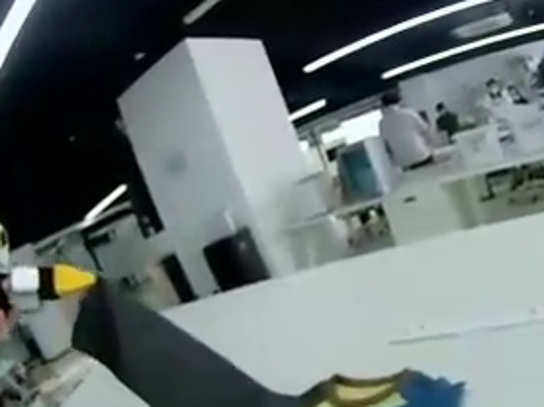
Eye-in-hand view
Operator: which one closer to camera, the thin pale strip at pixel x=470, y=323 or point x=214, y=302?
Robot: The thin pale strip at pixel x=470, y=323.
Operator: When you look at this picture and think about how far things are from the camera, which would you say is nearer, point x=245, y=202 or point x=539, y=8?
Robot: Point x=245, y=202.
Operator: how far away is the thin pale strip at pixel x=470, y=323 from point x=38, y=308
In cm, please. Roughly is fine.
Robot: Around 62 cm.
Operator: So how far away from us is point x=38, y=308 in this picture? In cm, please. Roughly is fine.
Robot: Around 40 cm.
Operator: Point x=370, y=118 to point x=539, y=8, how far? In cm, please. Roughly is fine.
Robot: Around 321 cm.
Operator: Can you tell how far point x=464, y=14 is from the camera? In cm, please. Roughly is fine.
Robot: Around 506 cm.
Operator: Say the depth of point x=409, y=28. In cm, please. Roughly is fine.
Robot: Around 513 cm.
